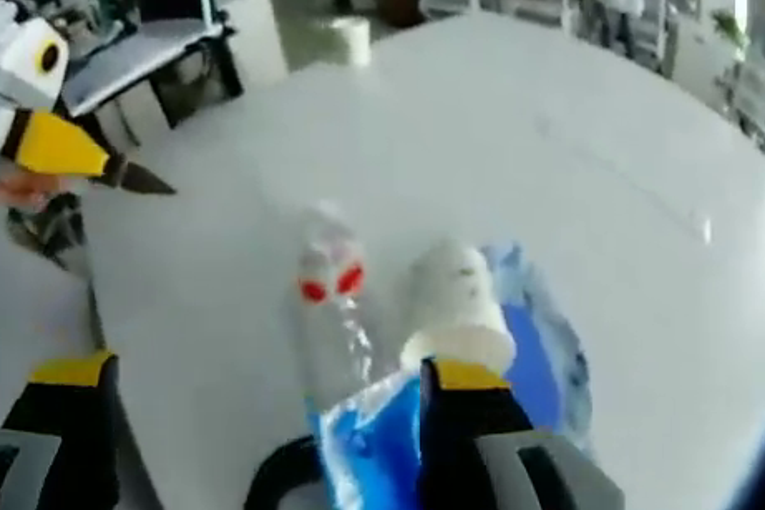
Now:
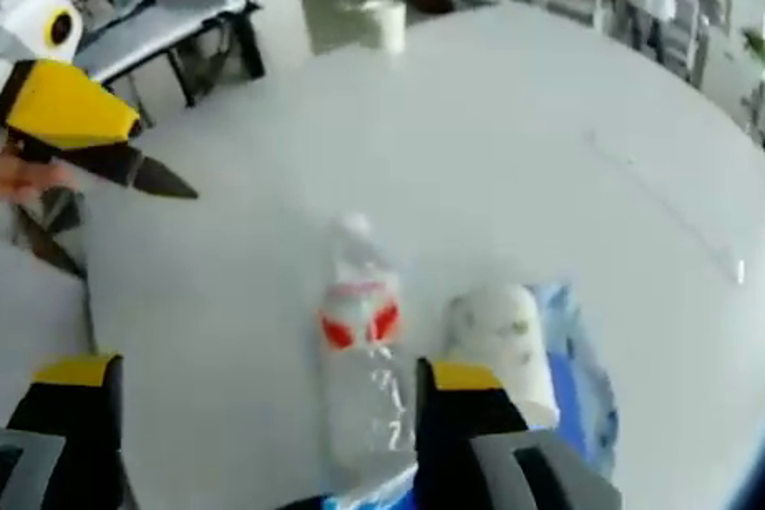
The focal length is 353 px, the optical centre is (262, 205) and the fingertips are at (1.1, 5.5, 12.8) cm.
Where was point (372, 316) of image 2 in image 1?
[344, 284]
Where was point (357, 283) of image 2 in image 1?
[329, 259]
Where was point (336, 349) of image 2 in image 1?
[313, 314]
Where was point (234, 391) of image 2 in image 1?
[226, 355]
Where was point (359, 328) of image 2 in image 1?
[332, 294]
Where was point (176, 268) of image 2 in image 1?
[168, 256]
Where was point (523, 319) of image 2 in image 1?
[470, 266]
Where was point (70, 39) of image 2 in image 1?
[57, 67]
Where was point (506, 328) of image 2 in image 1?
[456, 272]
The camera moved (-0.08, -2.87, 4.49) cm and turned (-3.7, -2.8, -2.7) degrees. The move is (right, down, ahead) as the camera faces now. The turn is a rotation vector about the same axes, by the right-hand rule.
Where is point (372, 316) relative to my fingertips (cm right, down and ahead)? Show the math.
Match in image 1: (344, 284)
Lens distortion: too large to triangulate
Depth ≈ 18.2 cm
Right of the camera ≈ 6.1 cm
Down from the camera ≈ 6.1 cm
Offset = (right, down, depth) - fingertips = (6.1, 6.1, 18.2) - (1.1, 5.5, 12.8) = (5.0, 0.6, 5.4) cm
Would the fingertips close on that exact spot? no
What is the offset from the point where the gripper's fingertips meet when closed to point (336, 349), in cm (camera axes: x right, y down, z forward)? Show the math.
Match in image 1: (313, 314)
Lens distortion: too large to triangulate
Depth ≈ 17.9 cm
Right of the camera ≈ 4.0 cm
Down from the camera ≈ 7.9 cm
Offset = (right, down, depth) - fingertips = (4.0, 7.9, 17.9) - (1.1, 5.5, 12.8) = (2.9, 2.4, 5.1) cm
Would the fingertips close on that exact spot? no
